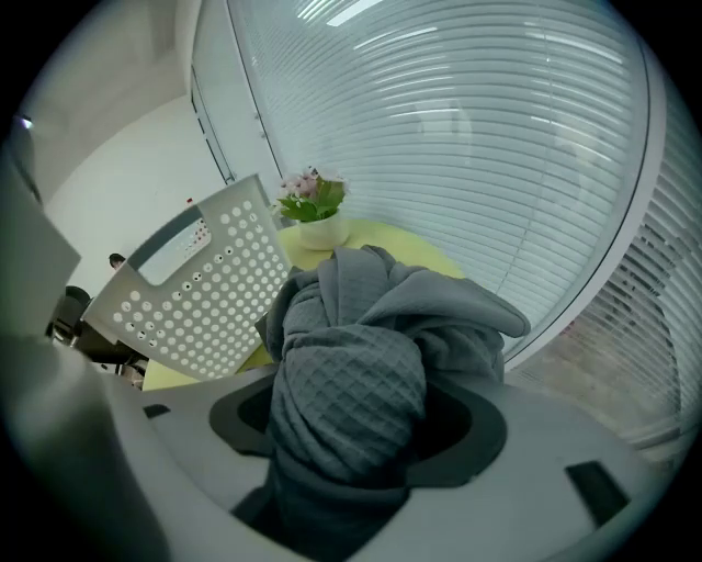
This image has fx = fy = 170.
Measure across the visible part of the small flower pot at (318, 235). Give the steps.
Real size ~ 12.4 cm
Edge pixels: (301, 240), (347, 225)
Apparent size = sqrt((347 - 301)**2 + (240 - 225)**2) = 48 px
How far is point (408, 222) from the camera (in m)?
0.43
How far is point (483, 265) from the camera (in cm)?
34.3
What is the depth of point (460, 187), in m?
0.28
